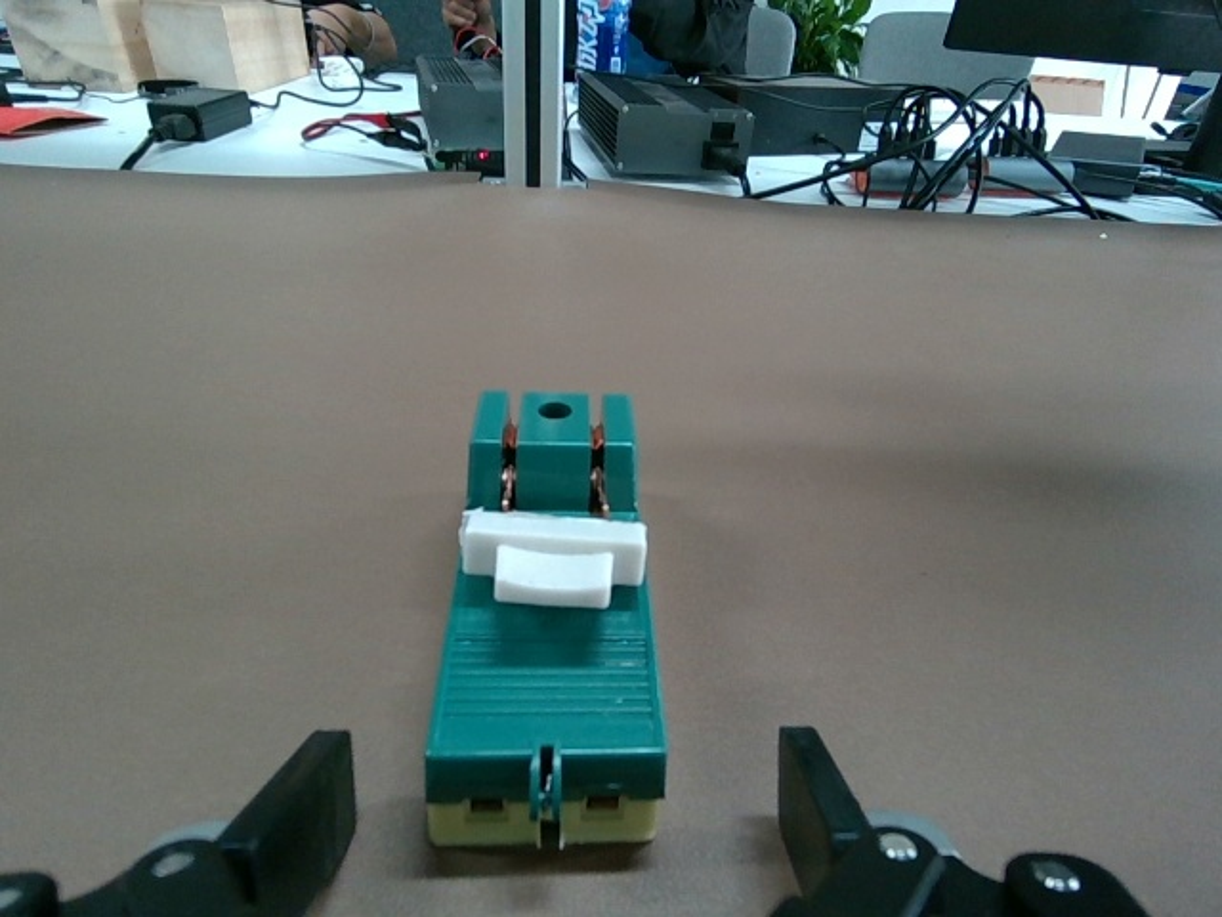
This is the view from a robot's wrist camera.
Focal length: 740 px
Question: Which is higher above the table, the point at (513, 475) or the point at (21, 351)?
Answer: The point at (513, 475).

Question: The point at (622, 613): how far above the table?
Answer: ~3.1 cm.

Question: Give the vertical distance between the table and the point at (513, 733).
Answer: ~3.0 cm.

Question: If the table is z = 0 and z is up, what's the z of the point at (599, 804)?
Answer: ~1.7 cm.

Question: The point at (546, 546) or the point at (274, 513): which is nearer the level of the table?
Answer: The point at (274, 513).

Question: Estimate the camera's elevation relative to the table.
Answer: ~13.9 cm.

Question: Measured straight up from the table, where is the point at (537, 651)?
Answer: ~3.1 cm.

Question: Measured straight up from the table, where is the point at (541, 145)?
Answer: ~3.7 cm.

